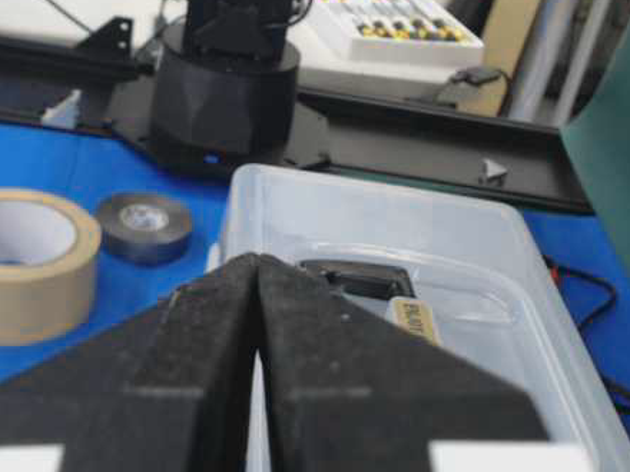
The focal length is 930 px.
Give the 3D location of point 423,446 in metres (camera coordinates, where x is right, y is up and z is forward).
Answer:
(0.009, -0.018, 0.080)

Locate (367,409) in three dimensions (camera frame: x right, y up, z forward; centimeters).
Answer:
(0.5, -1.6, 8.7)

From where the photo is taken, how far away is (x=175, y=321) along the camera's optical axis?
113 mm

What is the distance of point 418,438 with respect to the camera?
0.266ft

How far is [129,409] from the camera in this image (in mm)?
85

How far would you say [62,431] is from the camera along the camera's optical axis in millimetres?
81

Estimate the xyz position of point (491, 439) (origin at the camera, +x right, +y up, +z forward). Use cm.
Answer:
(1.5, -1.8, 8.1)

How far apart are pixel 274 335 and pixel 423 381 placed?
0.090 ft

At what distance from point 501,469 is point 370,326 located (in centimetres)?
3.5

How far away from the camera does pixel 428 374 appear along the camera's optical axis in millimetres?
95

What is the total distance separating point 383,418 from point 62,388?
3.1 centimetres

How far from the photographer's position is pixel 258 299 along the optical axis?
0.477 ft

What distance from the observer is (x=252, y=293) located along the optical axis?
0.14 m

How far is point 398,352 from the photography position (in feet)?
0.33

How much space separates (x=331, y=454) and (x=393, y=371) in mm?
17

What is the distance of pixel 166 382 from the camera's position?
9.1cm

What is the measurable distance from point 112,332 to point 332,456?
40 millimetres
